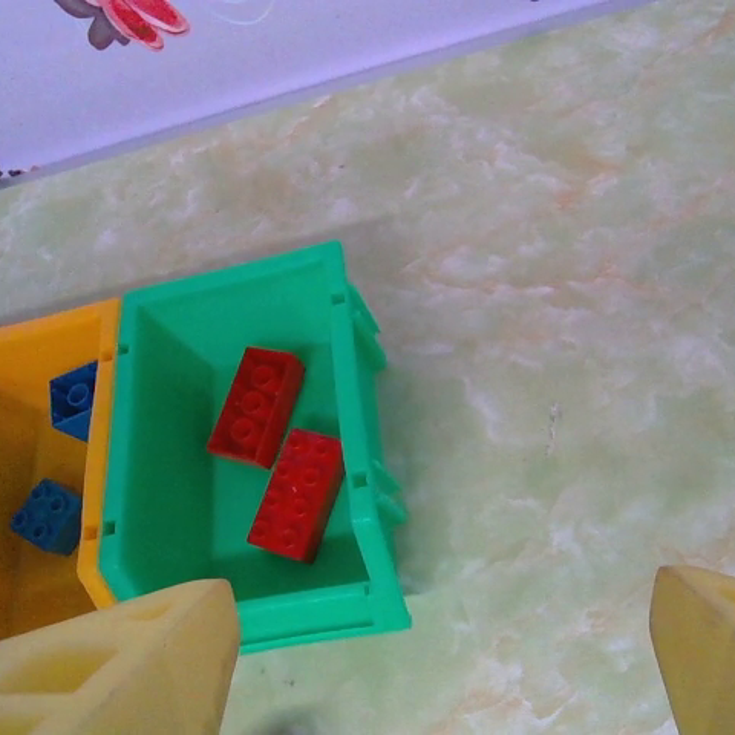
the green container at <365, 460> depth:
25 centimeters
required lateral move for the green container at <365, 460>:
Left
